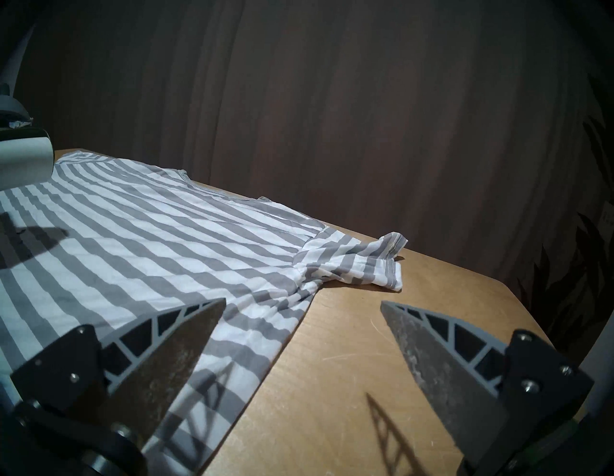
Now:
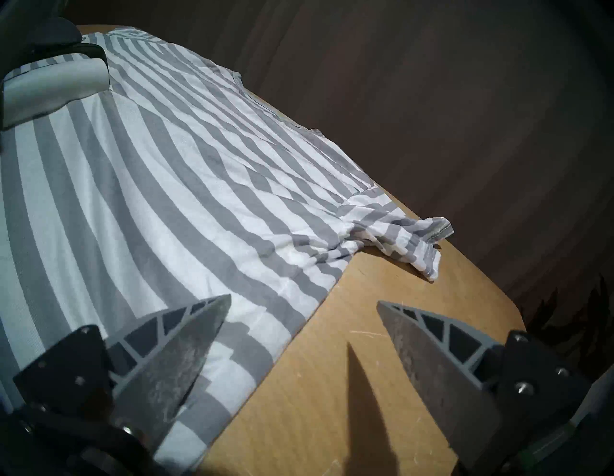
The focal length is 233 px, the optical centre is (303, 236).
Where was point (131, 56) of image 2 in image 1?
[84, 180]
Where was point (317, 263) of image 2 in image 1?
[279, 310]
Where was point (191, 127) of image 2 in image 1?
[148, 231]
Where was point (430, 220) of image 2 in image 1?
[382, 238]
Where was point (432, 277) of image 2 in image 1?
[397, 287]
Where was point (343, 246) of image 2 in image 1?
[302, 288]
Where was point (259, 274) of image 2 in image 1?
[226, 334]
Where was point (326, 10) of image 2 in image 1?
[246, 90]
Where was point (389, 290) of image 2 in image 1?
[355, 312]
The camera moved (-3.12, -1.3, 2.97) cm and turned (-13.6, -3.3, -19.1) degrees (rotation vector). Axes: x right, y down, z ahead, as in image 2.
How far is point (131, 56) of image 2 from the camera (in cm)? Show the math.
In image 1: (84, 180)
Lens distortion: too large to triangulate
Estimated depth ≈ 29.9 cm
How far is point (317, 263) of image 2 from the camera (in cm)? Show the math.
In image 1: (279, 310)
Lens distortion: small
With the camera's turn undone = (279, 310) rotated by (13.6, 3.3, 19.1) degrees = (280, 244)
Parallax in x = 280 - 317 = -37 px
Pixels from centre = 280 - 303 = -23 px
Depth = (focal length · move right - pixels from centre · move ahead) / parallax = (233 · (-3.12) - (-23) · 2.97) / (-37) = (-726.96 - (-68.31)) / (-37) = -658.65 / (-37) = 17.8 cm
